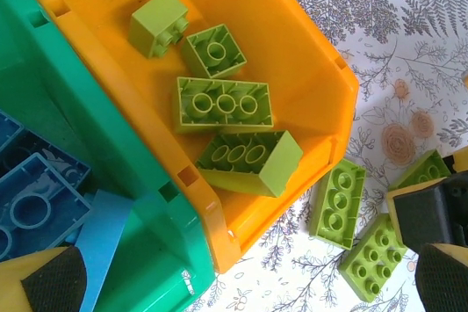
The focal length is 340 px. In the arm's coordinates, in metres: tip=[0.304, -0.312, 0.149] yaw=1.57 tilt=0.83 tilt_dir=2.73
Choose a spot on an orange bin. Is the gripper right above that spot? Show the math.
Orange bin: at (301, 56)
Going straight down, the gripper lands at: (188, 254)
Offset right in the picture ≈ 0.065 m
Offset up in the picture ≈ 0.111 m
Picture right, in the arm's axes = (cos(yaw), sin(yaw)) = (cos(1.57), sin(1.57)) = (0.001, 1.000)
Picture up, in the arm's axes = (-sin(yaw), cos(yaw)) = (-1.000, 0.001)
Move = offset right * picture right + offset up * picture up = 0.065 * (0.001, 1.000) + 0.111 * (-1.000, 0.001) = (-0.111, 0.065) m
Target = tip + move = (0.304, -0.312) + (-0.111, 0.065) = (0.193, -0.247) m
Length of the move = sqrt((-0.111)^2 + 0.065^2) = 0.129 m
Lined up (within 0.02 m)? 0.129 >= 0.02, so no
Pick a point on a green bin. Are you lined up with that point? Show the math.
Green bin: at (20, 75)
Going straight down, the gripper lands at: (188, 254)
Offset right in the picture ≈ -0.091 m
Offset up in the picture ≈ 0.101 m
Picture right, in the arm's axes = (cos(yaw), sin(yaw)) = (cos(1.57), sin(1.57)) = (0.001, 1.000)
Picture up, in the arm's axes = (-sin(yaw), cos(yaw)) = (-1.000, 0.001)
Move = offset right * picture right + offset up * picture up = -0.091 * (0.001, 1.000) + 0.101 * (-1.000, 0.001) = (-0.101, -0.091) m
Target = tip + move = (0.304, -0.312) + (-0.101, -0.091) = (0.203, -0.403) m
Length of the move = sqrt((-0.101)^2 + (-0.091)^2) = 0.136 m
Lined up (within 0.02 m)? 0.136 >= 0.02, so no
